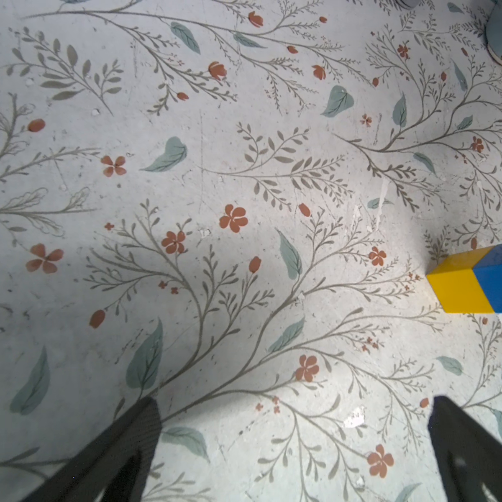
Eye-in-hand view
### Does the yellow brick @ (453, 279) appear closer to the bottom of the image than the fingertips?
no

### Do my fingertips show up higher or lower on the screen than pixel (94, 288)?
lower

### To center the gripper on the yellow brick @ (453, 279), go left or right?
right

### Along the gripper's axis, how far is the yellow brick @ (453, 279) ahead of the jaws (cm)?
10.6 centimetres

